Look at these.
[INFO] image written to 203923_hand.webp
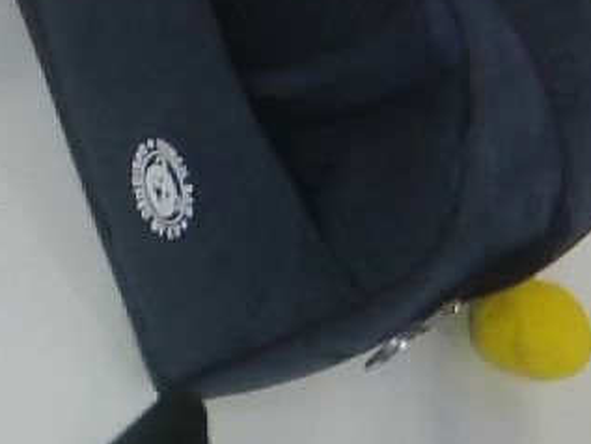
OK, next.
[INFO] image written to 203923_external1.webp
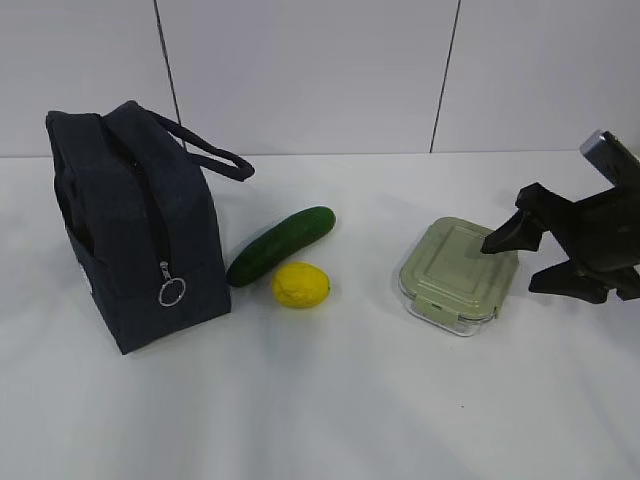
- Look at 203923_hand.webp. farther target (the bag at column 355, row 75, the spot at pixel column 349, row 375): The spot at pixel column 349, row 375.
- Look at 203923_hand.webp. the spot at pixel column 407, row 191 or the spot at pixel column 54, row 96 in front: The spot at pixel column 407, row 191.
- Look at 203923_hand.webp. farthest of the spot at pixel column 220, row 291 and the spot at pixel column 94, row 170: The spot at pixel column 94, row 170.
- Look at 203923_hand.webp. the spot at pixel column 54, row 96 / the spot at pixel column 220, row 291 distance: 12.5 centimetres.
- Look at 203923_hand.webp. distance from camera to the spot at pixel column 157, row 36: 30.4 centimetres.
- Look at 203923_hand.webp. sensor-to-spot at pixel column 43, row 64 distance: 38.4 centimetres.
